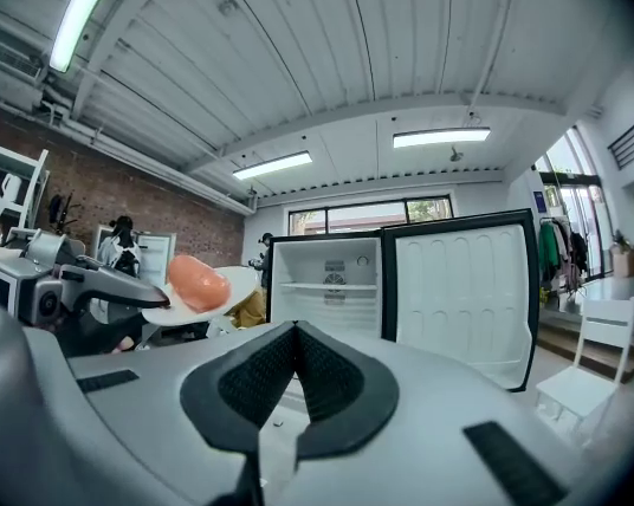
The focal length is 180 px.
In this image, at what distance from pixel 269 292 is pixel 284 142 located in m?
2.285

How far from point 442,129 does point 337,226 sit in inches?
102.75

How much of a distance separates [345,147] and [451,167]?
2.155 meters

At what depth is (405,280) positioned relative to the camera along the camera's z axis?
45.2cm

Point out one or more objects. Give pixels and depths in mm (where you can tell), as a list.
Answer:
- fridge [332,278]: 783 mm
- plate [235,281]

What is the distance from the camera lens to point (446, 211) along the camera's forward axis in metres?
3.272

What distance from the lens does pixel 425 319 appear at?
0.408 metres

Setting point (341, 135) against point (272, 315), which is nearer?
point (272, 315)

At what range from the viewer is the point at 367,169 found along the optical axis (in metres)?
2.957

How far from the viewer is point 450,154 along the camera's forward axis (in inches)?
93.88

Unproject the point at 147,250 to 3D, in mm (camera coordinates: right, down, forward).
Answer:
(-1826, 14, 1447)

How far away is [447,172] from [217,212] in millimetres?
4750

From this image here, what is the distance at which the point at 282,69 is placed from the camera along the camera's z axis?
1125 millimetres

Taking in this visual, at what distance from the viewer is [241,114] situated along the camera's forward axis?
160.3 cm

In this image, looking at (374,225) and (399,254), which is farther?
(374,225)

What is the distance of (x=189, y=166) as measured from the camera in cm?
233.5

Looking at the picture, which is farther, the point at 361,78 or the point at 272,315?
the point at 361,78

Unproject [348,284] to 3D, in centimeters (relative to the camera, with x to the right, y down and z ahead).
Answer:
(13.3, 13.3, 76.1)
